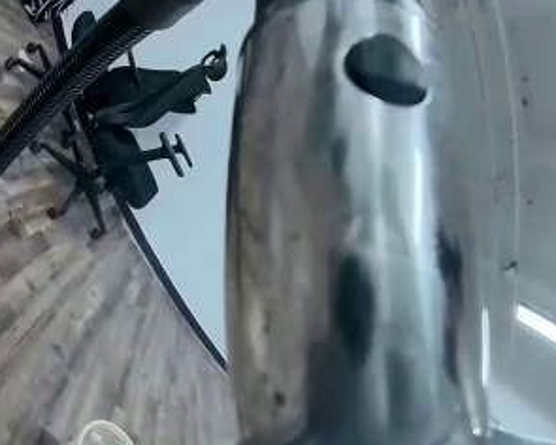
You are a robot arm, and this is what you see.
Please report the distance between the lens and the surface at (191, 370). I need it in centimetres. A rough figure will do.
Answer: 214 centimetres
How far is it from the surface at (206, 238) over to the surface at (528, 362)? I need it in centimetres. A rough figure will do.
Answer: 388 centimetres
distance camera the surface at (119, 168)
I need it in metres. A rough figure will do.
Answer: 1.55 metres
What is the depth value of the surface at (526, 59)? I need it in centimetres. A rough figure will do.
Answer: 188 centimetres
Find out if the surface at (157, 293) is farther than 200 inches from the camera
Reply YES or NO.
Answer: NO
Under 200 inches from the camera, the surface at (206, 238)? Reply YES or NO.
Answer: YES
